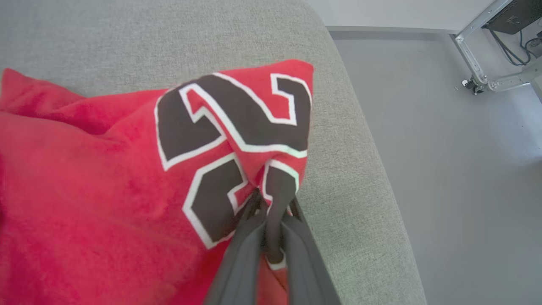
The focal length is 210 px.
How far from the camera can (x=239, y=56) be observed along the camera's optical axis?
0.221 m

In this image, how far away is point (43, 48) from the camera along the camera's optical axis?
0.596 feet

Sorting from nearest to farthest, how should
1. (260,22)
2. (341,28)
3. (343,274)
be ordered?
(343,274) → (260,22) → (341,28)

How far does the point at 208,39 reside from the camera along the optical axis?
0.223 meters

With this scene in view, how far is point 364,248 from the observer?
172mm

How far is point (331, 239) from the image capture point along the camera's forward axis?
0.553ft

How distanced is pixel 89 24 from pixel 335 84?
0.266 m

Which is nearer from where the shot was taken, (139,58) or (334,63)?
(139,58)

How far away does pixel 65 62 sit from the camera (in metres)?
0.178

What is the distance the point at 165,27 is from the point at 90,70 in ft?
0.284

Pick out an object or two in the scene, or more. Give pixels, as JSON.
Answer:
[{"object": "black number", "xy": [237, 114]}]

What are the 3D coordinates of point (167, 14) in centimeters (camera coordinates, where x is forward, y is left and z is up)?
(22.9, 11.6, 15.5)

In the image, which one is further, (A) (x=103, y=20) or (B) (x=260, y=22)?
(B) (x=260, y=22)

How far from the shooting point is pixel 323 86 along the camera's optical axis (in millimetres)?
230

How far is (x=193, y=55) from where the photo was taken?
208mm

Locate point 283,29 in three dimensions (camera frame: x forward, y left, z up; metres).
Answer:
(0.261, -0.016, 0.154)

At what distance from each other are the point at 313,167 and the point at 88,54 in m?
0.233

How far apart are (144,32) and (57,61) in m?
0.081
